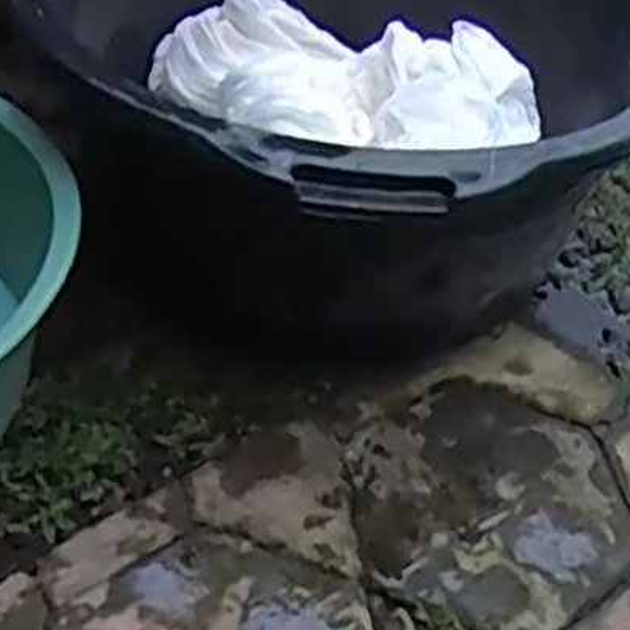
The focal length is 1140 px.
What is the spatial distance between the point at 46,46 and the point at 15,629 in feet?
1.174

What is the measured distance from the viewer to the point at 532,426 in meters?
0.832

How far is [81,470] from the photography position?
78.0cm

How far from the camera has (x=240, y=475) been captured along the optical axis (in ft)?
2.564

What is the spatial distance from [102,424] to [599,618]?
14.15 inches

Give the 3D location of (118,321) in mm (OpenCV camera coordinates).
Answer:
(-141, 4, 827)

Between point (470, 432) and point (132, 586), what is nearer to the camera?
point (132, 586)

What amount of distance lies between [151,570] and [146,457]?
0.092 meters

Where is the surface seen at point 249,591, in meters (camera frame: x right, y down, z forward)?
(-0.040, 0.171, 0.718)

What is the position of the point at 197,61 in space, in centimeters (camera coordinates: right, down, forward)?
(-10.6, -23.0, 102.1)

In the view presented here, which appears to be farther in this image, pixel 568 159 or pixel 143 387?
pixel 143 387

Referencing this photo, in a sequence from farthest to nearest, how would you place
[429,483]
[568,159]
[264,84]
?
[264,84], [429,483], [568,159]

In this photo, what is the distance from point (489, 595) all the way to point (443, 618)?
35 mm

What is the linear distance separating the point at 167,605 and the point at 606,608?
27.8cm

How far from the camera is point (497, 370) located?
86.8 centimetres

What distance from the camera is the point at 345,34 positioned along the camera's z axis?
3.575 ft

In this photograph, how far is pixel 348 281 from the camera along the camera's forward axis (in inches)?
30.47

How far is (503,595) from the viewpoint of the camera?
73.5cm

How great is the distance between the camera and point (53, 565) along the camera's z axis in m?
0.718

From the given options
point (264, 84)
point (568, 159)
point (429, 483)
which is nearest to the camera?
point (568, 159)

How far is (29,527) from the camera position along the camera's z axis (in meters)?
0.742

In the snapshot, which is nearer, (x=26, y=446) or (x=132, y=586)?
(x=132, y=586)

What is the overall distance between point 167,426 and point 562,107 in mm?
443
